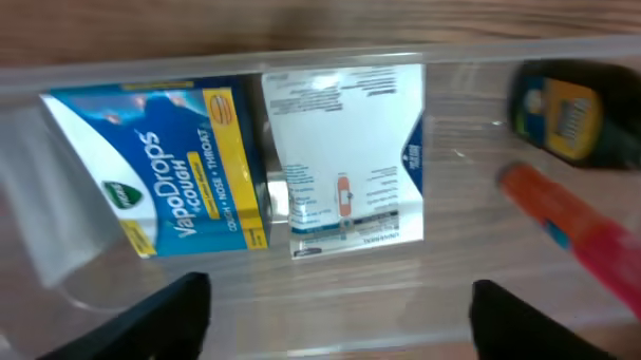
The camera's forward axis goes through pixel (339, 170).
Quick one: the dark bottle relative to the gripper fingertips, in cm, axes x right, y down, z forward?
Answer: (11.6, -6.1, 6.1)
